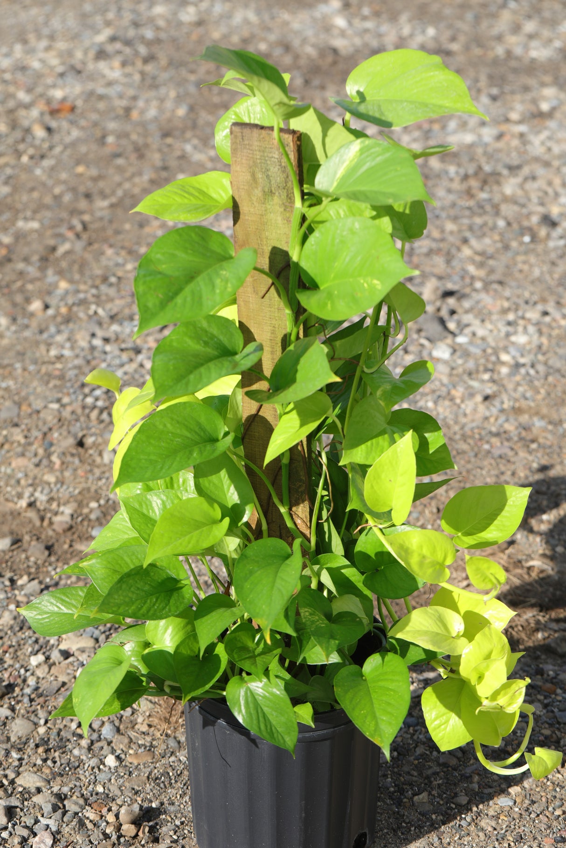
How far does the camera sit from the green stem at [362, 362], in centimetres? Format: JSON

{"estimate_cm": 169.2}

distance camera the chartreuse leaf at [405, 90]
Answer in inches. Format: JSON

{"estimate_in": 60.4}

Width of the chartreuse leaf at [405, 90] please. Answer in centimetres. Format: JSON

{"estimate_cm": 9.2}

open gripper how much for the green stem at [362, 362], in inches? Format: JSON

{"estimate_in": 0.3}

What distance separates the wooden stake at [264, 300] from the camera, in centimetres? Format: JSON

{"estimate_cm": 166.5}

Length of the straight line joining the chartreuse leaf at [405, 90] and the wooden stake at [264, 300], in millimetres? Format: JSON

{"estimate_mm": 323}

